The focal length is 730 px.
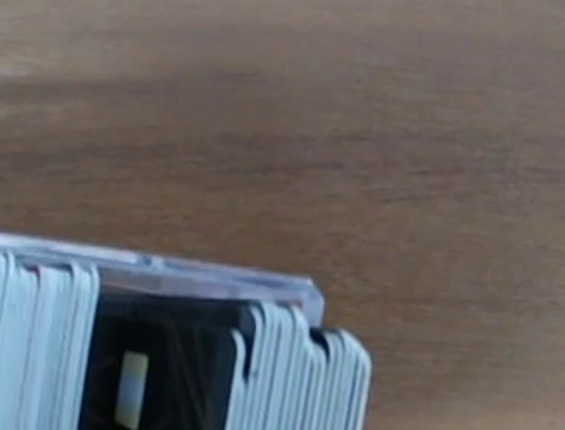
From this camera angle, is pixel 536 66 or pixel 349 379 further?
pixel 536 66

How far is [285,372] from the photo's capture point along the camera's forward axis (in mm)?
88

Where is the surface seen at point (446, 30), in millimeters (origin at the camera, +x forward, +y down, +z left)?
(185, -50, -43)

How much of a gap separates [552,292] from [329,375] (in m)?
0.110

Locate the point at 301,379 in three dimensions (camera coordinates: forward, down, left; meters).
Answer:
(0.088, 0.020, -0.002)

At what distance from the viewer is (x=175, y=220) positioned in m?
0.165

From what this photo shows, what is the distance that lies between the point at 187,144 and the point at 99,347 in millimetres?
76

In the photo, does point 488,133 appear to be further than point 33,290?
Yes

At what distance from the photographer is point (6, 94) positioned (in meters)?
0.164

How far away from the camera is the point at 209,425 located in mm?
87

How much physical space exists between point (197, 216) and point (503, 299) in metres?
0.078

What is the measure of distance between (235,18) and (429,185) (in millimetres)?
63

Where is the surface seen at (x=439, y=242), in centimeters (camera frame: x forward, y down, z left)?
(17.5, 0.6, -3.8)

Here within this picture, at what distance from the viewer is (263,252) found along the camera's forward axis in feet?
0.550

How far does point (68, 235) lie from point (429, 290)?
0.281 feet

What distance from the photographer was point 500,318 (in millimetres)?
175

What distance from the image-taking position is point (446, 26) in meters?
0.185

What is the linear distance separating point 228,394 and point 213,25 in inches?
4.43

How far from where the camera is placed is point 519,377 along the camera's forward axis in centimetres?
17.3

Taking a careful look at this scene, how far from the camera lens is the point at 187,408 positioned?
0.091 meters
